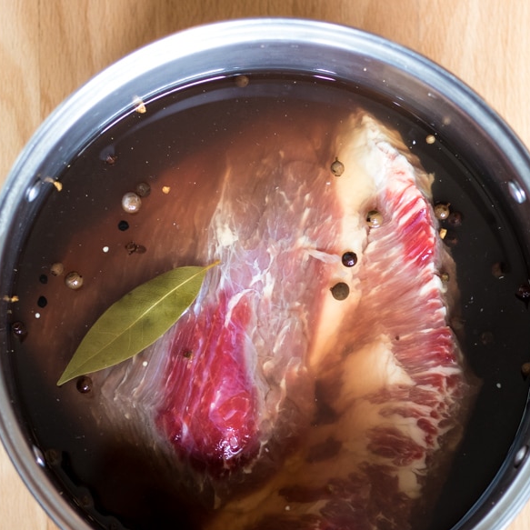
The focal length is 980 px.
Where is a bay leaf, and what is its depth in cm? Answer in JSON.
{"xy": [136, 320], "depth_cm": 39.3}
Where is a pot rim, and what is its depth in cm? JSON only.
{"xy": [115, 91], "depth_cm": 39.1}
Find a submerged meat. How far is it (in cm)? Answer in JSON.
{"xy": [313, 359], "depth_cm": 40.6}
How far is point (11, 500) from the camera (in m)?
0.425
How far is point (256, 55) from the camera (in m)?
0.398
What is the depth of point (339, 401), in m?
0.405
